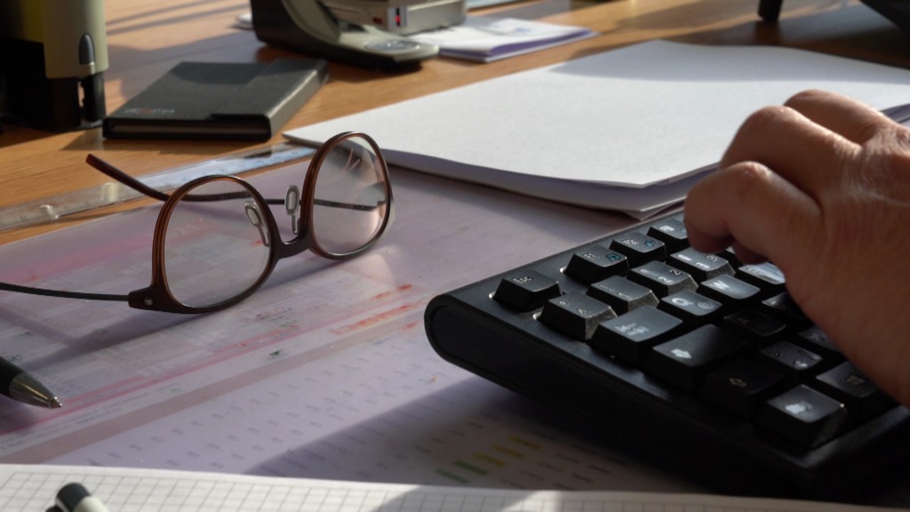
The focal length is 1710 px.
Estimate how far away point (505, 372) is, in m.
0.523
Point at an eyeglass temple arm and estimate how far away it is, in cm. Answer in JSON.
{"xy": [124, 178], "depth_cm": 71.7}
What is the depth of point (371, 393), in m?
0.538
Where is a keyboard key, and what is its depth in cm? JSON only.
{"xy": [692, 356], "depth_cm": 49.4}
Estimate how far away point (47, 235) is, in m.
0.671
